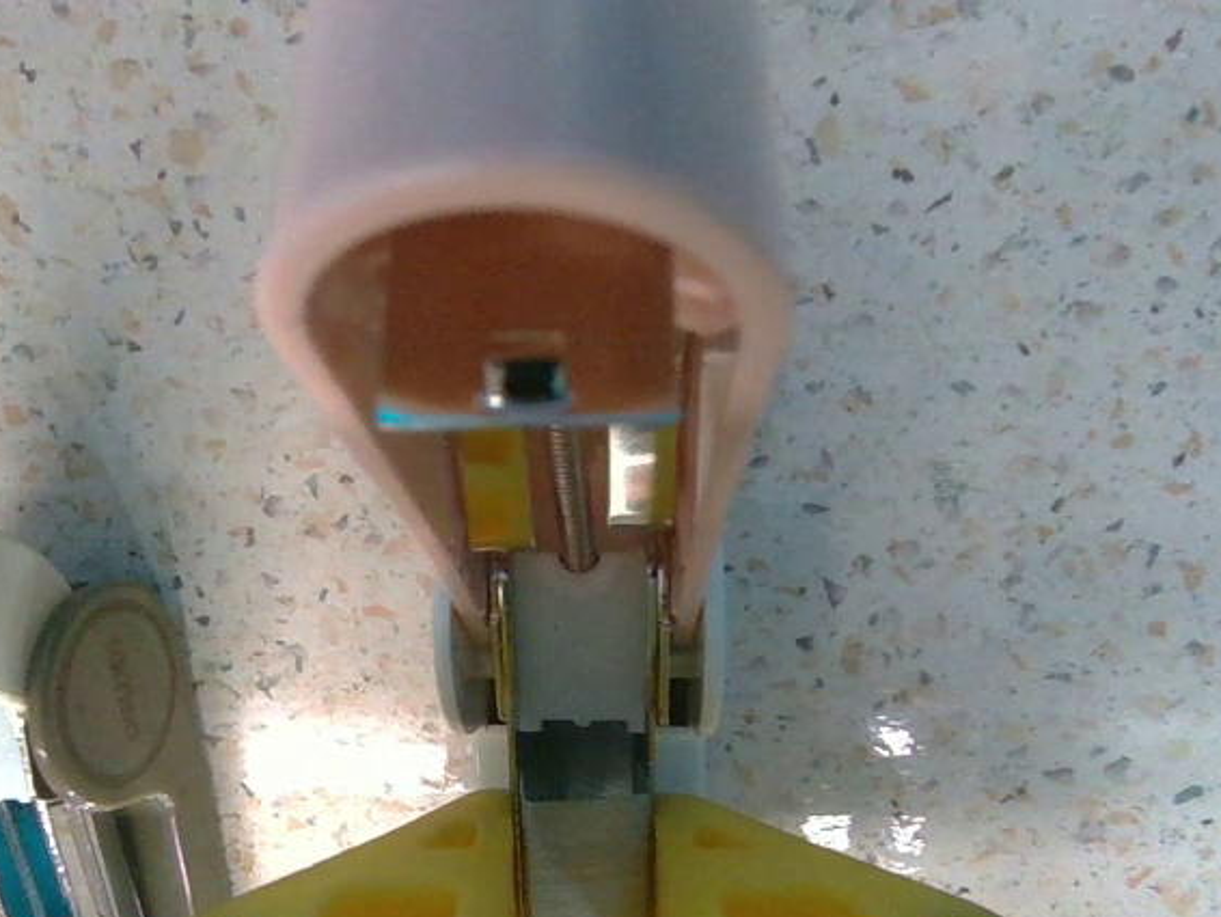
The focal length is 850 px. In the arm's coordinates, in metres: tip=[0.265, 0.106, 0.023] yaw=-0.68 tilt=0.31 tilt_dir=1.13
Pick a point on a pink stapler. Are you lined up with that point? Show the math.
Pink stapler: at (529, 281)
Where the gripper would land: (587, 840)
Gap right in the picture ≈ -0.001 m
Gap up in the picture ≈ 0.055 m
Picture right, in the arm's axes = (cos(yaw), sin(yaw)) = (cos(-0.68), sin(-0.68)) = (0.778, -0.629)
Picture up, in the arm's axes = (-sin(yaw), cos(yaw)) = (0.629, 0.778)
Move = gap right × picture right + gap up × picture up = -0.001 × (0.778, -0.629) + 0.055 × (0.629, 0.778) = (0.034, 0.043) m
Goal = tip + move = (0.265, 0.106) + (0.034, 0.043) = (0.299, 0.149) m
Length of the move = √(0.034² + 0.043²) = 0.055 m
Lined up (within 0.02 m)? 0.055 ≥ 0.02, so no
